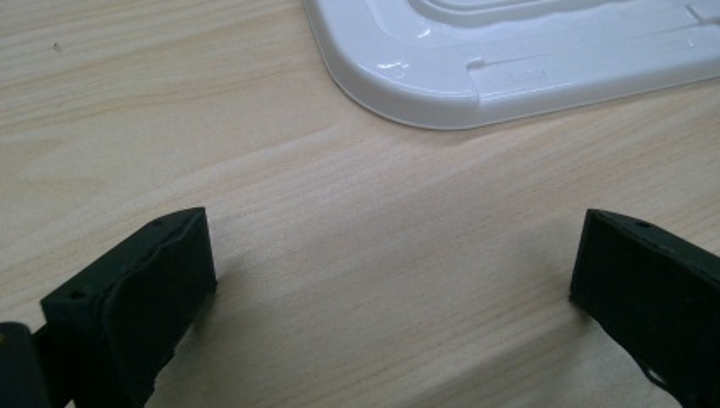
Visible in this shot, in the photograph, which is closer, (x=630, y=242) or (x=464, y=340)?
(x=630, y=242)

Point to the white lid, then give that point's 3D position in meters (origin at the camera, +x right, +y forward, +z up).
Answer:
(474,84), at (0.035, 0.114, 0.037)

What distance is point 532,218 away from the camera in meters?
0.107

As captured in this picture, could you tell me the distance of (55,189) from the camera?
4.36 inches

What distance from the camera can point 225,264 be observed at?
3.95 inches

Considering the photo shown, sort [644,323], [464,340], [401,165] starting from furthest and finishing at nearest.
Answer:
[401,165], [464,340], [644,323]

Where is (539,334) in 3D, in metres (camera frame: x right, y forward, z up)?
(0.045, 0.092, -0.033)

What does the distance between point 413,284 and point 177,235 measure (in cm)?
5.8

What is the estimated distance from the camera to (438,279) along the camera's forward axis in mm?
98

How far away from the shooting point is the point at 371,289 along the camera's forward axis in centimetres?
9.7

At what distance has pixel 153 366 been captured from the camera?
65mm

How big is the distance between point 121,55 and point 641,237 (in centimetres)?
16.8

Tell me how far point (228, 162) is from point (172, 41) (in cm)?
6.2

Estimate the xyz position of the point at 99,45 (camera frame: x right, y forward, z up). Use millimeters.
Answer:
(-99, 138, 60)

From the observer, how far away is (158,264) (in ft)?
0.221

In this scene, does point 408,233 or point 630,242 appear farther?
point 408,233

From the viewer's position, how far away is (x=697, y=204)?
109mm

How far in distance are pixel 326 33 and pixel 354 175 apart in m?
0.052
